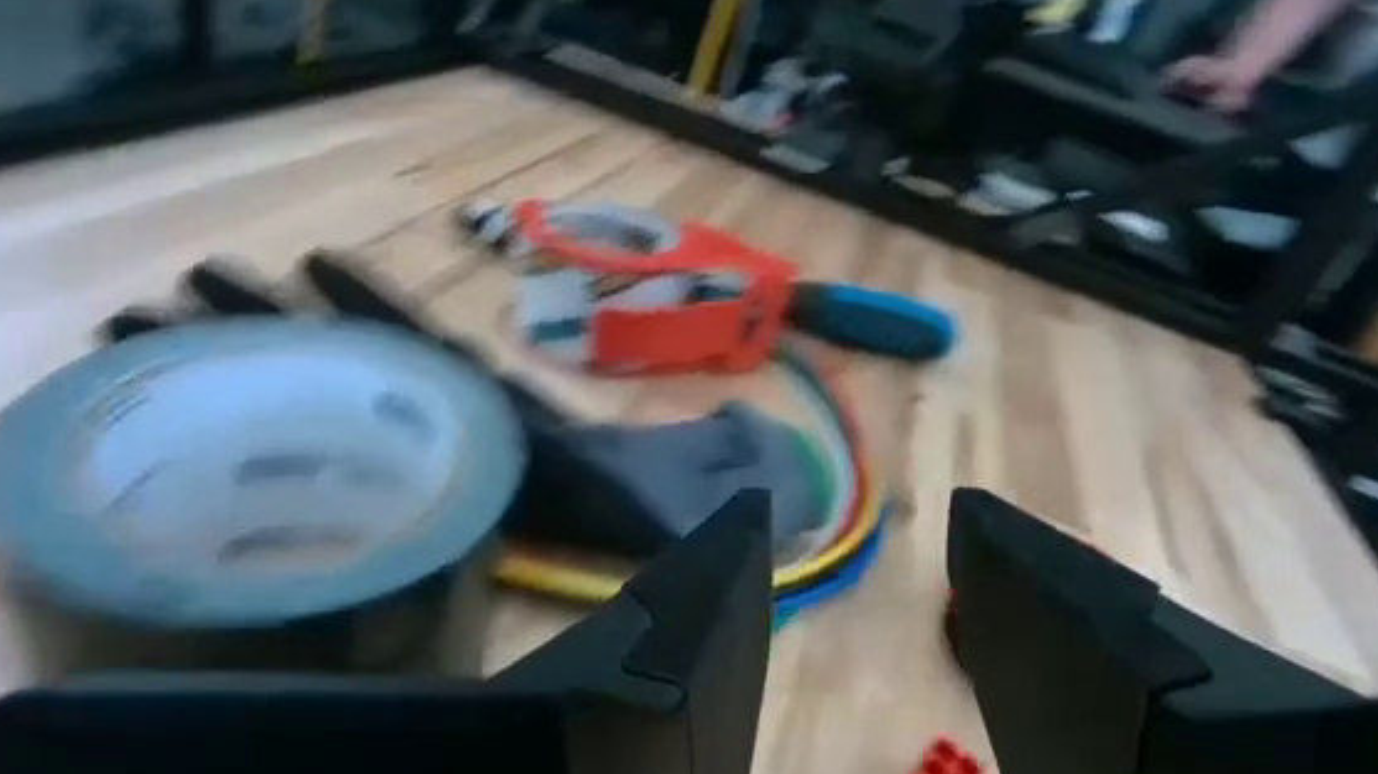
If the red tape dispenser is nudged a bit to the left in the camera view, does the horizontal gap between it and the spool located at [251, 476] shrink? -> yes
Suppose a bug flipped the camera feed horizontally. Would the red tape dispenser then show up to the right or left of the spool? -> left
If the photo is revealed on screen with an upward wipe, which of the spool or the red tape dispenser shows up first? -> the spool
